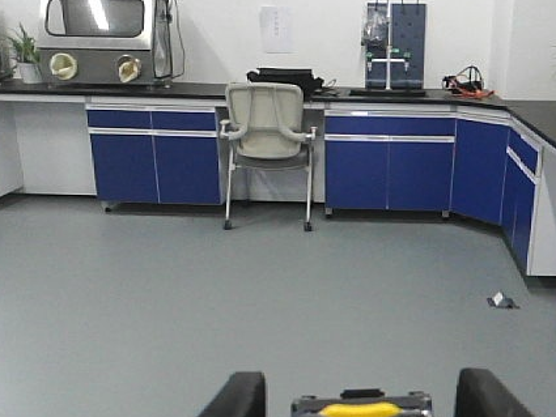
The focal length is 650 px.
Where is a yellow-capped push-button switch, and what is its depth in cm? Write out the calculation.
Pixel: (368, 415)
Endpoints: (323, 416), (399, 412)
Apparent size = sqrt((399 - 323)**2 + (416 - 412)**2) = 76 px
Actual size ~ 1.3 cm
Distance = focal length * actual size / apparent size = 650 * 1.3 / 76 = 11.1 cm
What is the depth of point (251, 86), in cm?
357.0
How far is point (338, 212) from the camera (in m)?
4.224
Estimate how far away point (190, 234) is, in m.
3.746
